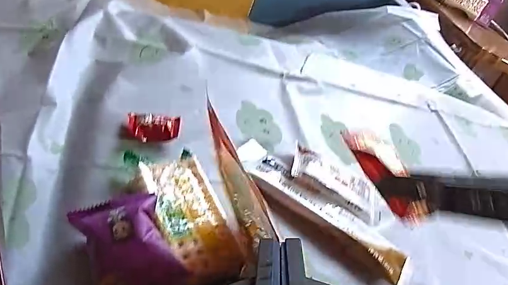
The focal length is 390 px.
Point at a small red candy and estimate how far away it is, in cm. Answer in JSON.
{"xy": [152, 127], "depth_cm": 28.3}
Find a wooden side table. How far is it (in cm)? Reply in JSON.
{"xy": [488, 47], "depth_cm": 98.8}
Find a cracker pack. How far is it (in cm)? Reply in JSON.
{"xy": [185, 204], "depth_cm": 23.3}
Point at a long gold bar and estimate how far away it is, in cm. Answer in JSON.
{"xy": [330, 229], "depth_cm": 29.2}
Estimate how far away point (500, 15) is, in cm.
150.6
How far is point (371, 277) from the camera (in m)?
0.281
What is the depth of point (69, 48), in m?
0.314
